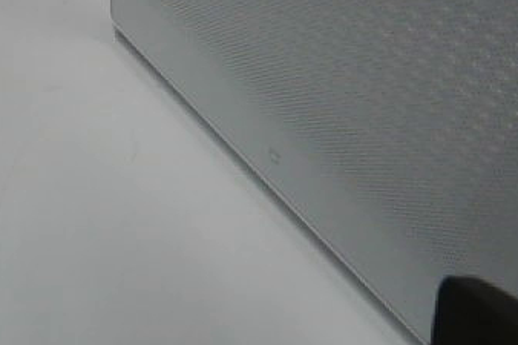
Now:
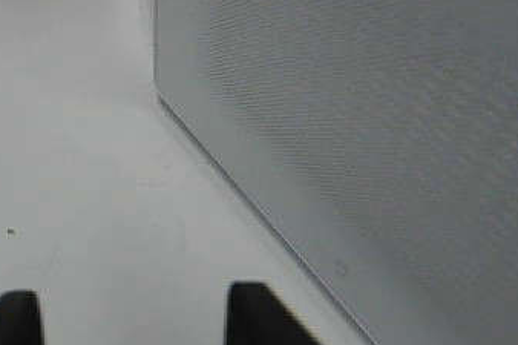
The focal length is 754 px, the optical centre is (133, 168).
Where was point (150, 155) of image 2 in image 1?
[107, 80]
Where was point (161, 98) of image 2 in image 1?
[117, 30]
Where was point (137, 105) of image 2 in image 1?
[95, 38]
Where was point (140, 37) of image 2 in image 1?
out of view
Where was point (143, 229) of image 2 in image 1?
[99, 141]
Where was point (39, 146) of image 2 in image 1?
[2, 73]
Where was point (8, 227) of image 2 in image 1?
out of view
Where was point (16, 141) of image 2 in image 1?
out of view
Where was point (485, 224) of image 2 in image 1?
[387, 76]
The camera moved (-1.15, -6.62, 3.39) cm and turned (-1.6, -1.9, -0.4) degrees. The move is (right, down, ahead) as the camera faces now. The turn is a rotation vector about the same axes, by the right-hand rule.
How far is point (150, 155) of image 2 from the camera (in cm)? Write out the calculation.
Match in image 1: (107, 80)
Lens distortion: small
Corrected for the turn = (107, 80) rotated by (1.6, 1.9, 0.4) degrees = (133, 59)
Shift in y = 59 - 155 = -96 px
Pixels from centre = 59 - 168 = -109 px
Depth = (focal length * move down - pixels from centre * move ahead) / shift = (754 * (-6.62) - (-109) * 3.39) / (-96) = (-4991.48 - (-369.51)) / (-96) = -4621.97 / (-96) = 48.1 cm
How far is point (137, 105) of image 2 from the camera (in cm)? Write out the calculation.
Match in image 1: (95, 38)
Lens distortion: small
Corrected for the turn = (95, 38) rotated by (1.6, 1.9, 0.4) degrees = (121, 16)
Shift in y = 16 - 105 = -89 px
Pixels from centre = 16 - 168 = -152 px
Depth = (focal length * move down - pixels from centre * move ahead) / shift = (754 * (-6.62) - (-152) * 3.39) / (-89) = (-4991.48 - (-515.28)) / (-89) = -4476.2 / (-89) = 50.3 cm
